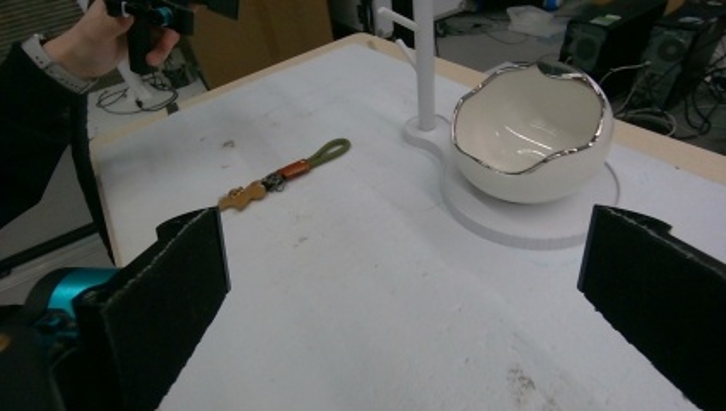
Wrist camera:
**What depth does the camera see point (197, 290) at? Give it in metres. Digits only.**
0.078

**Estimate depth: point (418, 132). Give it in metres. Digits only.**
0.462

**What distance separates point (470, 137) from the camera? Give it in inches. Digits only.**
14.2

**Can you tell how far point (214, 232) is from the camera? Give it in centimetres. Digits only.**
8.6

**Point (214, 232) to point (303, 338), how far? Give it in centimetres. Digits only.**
23.2

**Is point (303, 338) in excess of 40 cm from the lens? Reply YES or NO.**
NO

